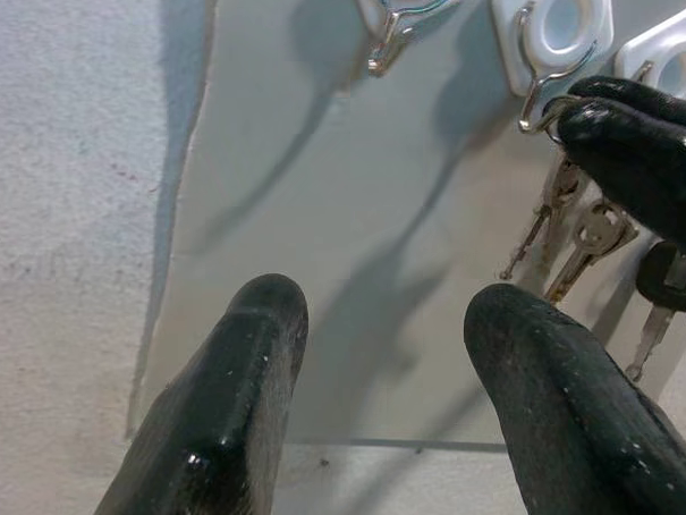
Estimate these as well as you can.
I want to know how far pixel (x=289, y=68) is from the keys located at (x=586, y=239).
150 mm.
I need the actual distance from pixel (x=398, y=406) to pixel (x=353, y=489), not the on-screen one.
57 mm.
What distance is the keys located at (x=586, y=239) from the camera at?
207 mm.
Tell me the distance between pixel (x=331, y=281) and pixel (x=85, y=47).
115 mm.
